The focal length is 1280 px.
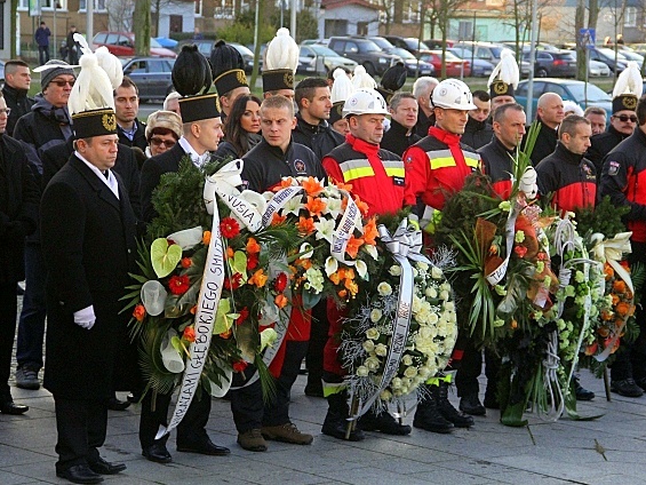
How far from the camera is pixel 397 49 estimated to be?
57929 millimetres

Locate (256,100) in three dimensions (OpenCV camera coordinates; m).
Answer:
(-0.47, -1.02, 9.16)

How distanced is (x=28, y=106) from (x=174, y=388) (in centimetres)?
656

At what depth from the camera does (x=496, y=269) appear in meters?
8.41

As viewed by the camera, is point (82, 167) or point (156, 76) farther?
point (156, 76)

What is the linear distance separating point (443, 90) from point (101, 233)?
334 cm

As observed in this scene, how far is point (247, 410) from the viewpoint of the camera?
26.0 ft

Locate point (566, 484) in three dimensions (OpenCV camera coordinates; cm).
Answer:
(140, 139, 733)

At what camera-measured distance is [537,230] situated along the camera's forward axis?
28.4 feet

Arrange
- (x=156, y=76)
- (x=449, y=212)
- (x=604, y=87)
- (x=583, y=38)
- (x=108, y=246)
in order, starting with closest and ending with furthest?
(x=108, y=246), (x=449, y=212), (x=583, y=38), (x=156, y=76), (x=604, y=87)

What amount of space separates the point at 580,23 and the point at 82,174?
37.1 metres

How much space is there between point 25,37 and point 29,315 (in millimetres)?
61515

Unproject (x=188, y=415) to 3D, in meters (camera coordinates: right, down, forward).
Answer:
(-0.81, 1.05, 7.74)

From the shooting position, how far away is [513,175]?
28.0ft

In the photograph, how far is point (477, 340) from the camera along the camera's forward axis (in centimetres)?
861

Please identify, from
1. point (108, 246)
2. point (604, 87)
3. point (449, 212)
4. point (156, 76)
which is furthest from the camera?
point (604, 87)

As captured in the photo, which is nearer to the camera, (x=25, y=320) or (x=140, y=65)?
(x=25, y=320)

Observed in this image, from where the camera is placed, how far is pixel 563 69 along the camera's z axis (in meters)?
55.1

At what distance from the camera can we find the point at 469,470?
757cm

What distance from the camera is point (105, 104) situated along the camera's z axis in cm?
732

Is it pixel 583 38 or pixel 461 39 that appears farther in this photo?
pixel 461 39

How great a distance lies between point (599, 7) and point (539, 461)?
37814mm

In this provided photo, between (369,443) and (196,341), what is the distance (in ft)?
5.35
